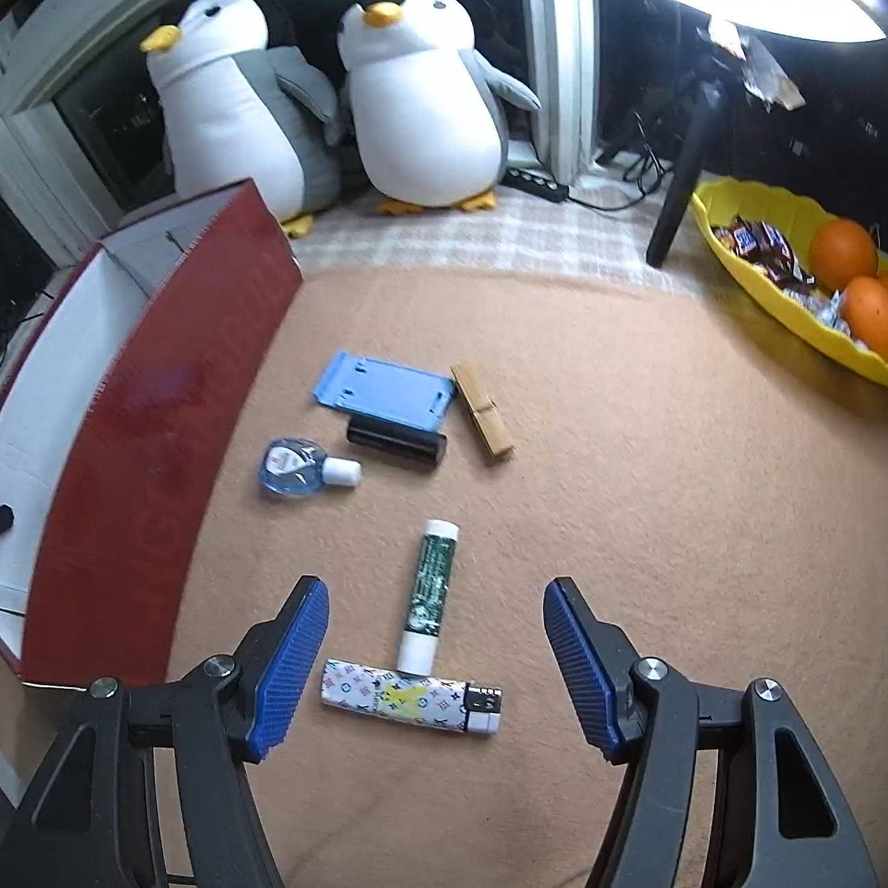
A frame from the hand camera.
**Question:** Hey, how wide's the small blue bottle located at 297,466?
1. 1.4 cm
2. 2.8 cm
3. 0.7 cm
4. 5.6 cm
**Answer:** 2.

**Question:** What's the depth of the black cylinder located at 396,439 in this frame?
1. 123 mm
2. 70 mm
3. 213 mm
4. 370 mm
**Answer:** 3.

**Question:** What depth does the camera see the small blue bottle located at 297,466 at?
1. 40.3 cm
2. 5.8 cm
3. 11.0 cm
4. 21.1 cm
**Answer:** 4.

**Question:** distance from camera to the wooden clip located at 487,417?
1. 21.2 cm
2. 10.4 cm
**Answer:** 1.

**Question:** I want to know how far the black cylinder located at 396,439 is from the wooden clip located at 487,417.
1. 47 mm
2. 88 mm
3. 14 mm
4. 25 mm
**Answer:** 1.

